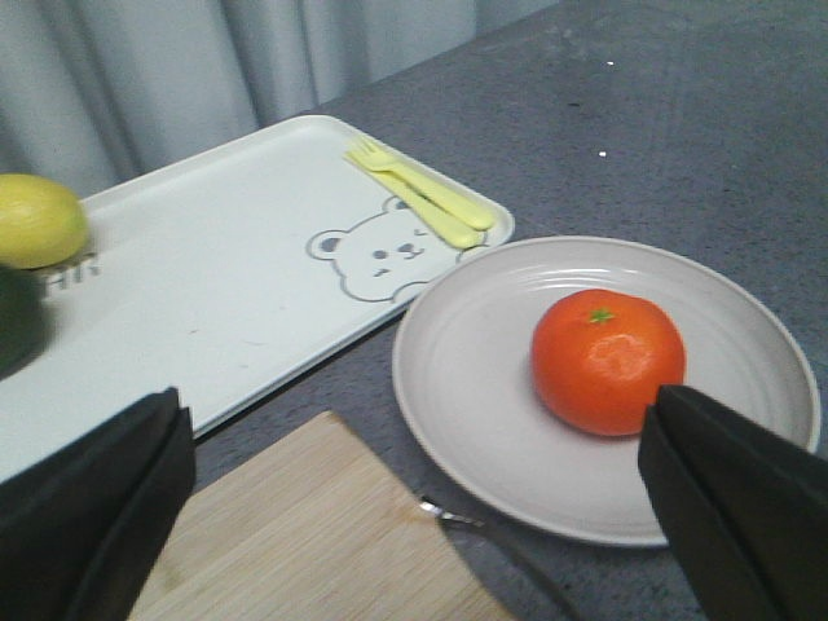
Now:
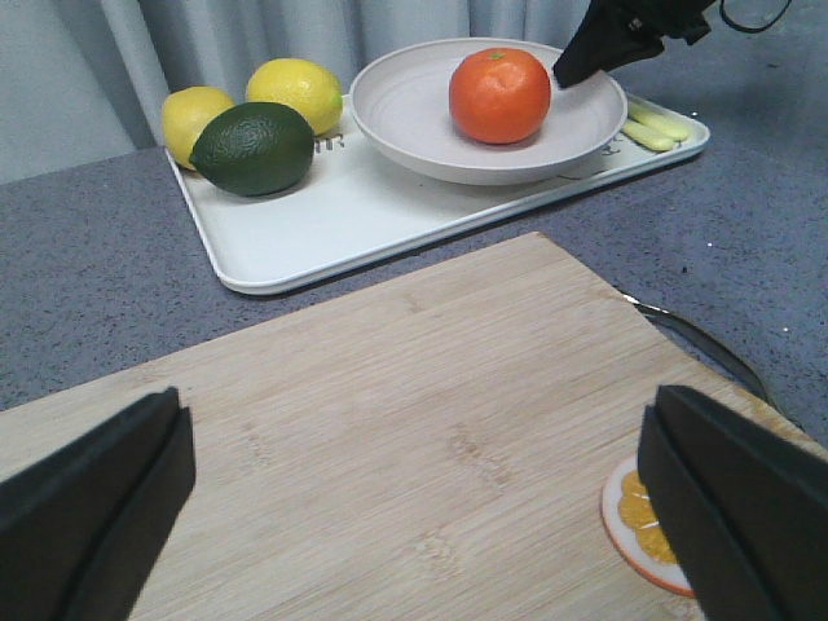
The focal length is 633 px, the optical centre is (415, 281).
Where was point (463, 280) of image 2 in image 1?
[236, 515]
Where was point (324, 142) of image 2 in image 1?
[70, 270]
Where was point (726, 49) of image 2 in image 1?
[529, 83]
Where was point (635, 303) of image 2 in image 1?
[444, 511]
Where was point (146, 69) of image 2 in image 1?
out of view
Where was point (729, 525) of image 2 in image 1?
on the gripper
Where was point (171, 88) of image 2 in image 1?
out of view
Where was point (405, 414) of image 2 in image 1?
out of view
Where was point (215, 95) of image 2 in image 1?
out of view
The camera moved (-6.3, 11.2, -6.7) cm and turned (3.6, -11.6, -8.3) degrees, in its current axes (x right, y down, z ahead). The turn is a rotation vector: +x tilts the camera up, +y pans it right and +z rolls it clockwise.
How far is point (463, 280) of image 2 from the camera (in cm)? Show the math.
Match in image 1: (236, 515)
Lens distortion: small
With the camera's turn undone = (236, 515) rotated by (-3.6, 11.6, 8.3) degrees = (332, 532)
Disparity in y = 532 − 280 = 252 px
Pixels from centre = 532 − 281 = 251 px
Depth = (focal length × move down − pixels from centre × move ahead) / disparity = (633 × 11.2 − 251 × (-6.7)) / 252 = (7089.6 − (-1681.7)) / 252 = 8771.3 / 252 = 34.8 cm
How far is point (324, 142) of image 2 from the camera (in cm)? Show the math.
Match in image 1: (70, 270)
Lens distortion: small
With the camera's turn undone = (70, 270) rotated by (-3.6, 11.6, 8.3) degrees = (223, 272)
Disparity in y = 272 − 142 = 130 px
Pixels from centre = 272 − 281 = -9 px
Depth = (focal length × move down − pixels from centre × move ahead) / disparity = (633 × 11.2 − (-9) × (-6.7)) / 130 = (7089.6 − 60.3) / 130 = 7029.3 / 130 = 54.1 cm
